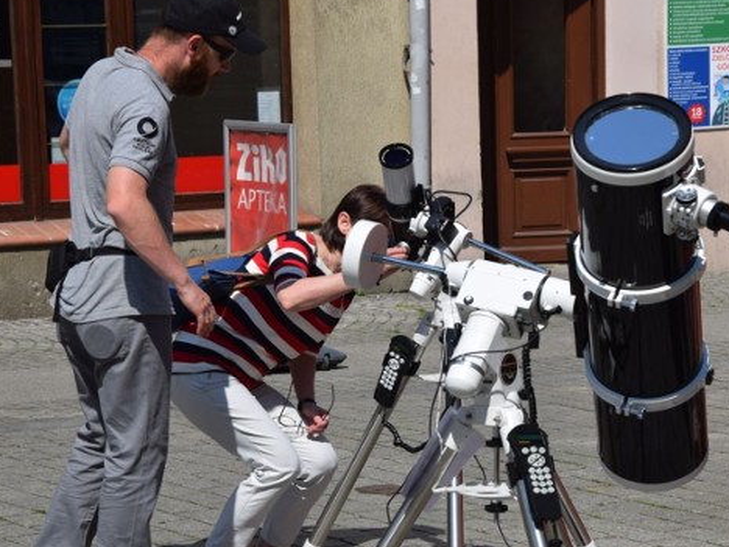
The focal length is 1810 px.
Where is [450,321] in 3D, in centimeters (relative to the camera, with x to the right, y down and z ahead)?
(23, 13, 489)

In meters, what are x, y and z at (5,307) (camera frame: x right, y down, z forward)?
(-2.41, 0.23, 12.16)

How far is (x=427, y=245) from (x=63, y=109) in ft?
25.9

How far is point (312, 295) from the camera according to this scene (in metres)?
5.50

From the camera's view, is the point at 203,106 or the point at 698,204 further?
the point at 203,106

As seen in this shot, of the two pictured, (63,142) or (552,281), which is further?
(63,142)

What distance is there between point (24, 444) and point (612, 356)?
4.53m

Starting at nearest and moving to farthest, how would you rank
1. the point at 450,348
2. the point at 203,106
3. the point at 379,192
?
the point at 450,348
the point at 379,192
the point at 203,106

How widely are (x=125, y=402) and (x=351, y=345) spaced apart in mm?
6163

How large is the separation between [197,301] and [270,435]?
81cm

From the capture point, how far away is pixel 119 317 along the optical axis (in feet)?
16.9

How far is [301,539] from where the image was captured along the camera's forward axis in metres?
6.55

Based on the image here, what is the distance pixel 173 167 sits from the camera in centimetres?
526

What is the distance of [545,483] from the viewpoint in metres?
4.37

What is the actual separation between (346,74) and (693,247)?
30.7ft

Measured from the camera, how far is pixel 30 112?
12.5 m

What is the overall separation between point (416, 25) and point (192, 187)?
6.65ft

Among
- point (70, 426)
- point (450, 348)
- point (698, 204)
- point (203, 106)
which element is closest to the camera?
point (698, 204)

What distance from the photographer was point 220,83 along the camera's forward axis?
1340 centimetres

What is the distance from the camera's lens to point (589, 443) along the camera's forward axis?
8246 millimetres

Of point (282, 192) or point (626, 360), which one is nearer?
point (626, 360)

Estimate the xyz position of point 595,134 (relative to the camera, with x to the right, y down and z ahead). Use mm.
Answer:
(542, -325, 4245)

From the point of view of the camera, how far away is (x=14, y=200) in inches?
492
